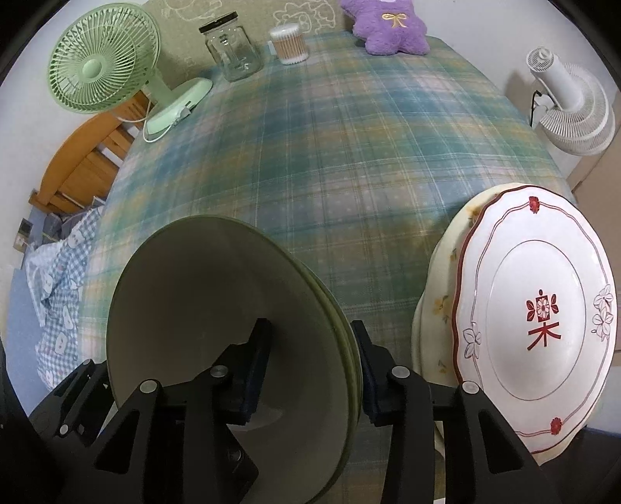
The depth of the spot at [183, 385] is 7.1 cm.
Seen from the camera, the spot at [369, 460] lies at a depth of 12.5 cm.
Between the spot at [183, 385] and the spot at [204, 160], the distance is 27.2 cm.
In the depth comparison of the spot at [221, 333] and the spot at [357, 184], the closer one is the spot at [221, 333].
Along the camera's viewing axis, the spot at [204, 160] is 26.0 cm out.
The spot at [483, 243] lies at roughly 10.6 cm from the camera.
